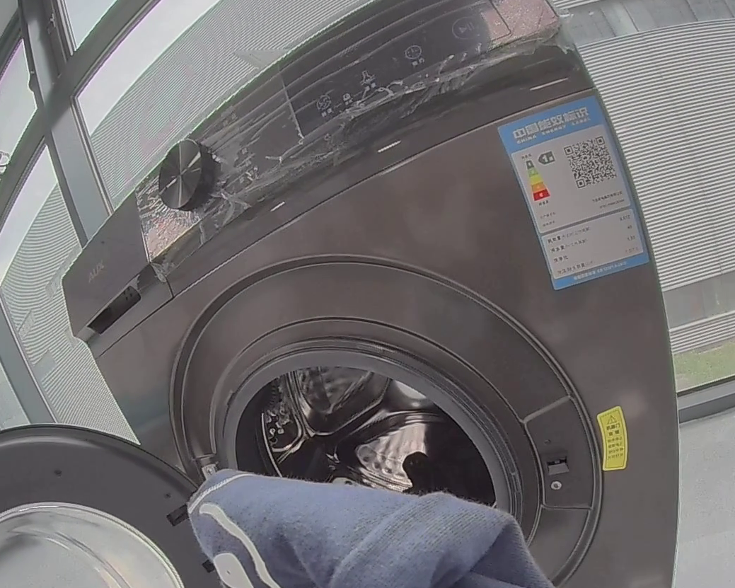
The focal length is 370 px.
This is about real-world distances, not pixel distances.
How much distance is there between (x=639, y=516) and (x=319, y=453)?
53.5cm

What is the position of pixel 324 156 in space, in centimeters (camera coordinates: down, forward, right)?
(-9.7, 26.0, -3.0)

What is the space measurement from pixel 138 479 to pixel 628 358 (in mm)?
481

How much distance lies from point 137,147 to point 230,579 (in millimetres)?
1630

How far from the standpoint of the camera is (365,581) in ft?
0.194

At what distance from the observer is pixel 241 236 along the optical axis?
0.979 feet

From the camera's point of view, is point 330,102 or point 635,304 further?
point 330,102

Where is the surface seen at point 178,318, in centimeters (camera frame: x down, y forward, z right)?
(1.8, 34.3, -18.7)

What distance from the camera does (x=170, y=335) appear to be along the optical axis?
0.352m

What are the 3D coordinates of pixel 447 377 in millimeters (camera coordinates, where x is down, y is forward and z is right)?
(62, 273, 62)

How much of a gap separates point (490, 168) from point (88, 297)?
1.441 feet

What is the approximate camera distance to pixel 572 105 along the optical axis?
209 mm

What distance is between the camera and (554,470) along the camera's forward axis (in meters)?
0.252

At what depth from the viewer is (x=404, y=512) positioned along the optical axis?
0.073 meters

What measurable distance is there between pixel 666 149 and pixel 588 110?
2.983 ft

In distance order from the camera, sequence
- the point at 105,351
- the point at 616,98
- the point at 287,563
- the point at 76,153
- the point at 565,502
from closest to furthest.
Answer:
1. the point at 287,563
2. the point at 565,502
3. the point at 105,351
4. the point at 616,98
5. the point at 76,153

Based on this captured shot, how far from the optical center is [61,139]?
128.1cm

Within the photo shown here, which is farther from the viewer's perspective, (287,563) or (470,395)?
(470,395)

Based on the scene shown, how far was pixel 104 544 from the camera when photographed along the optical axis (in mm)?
272

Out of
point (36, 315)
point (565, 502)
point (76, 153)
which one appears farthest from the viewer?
point (36, 315)

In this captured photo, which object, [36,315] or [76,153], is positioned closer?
[76,153]

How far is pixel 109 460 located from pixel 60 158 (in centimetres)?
156.2

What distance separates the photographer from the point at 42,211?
149.8cm
